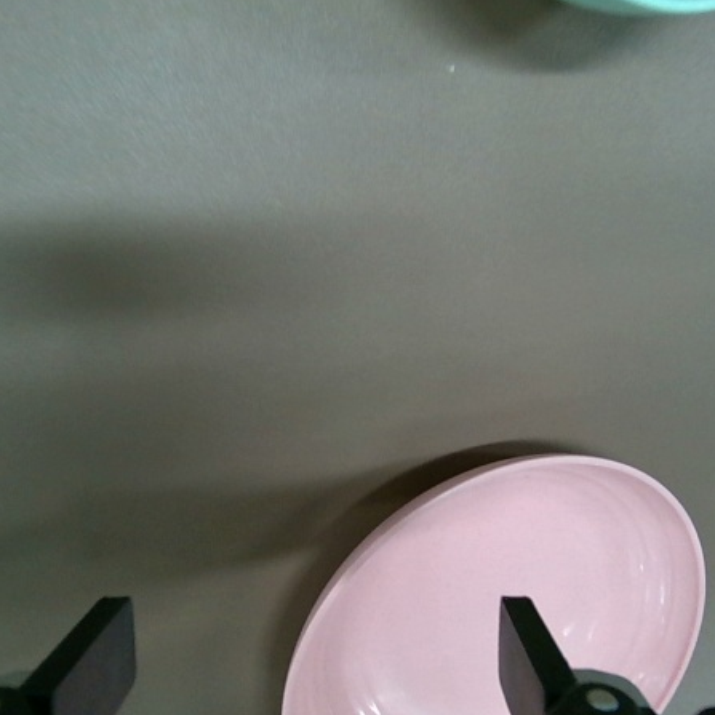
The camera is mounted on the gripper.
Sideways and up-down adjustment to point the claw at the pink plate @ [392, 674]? 0.026 m to the right, then 0.075 m down
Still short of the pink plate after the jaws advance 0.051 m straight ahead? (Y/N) Y
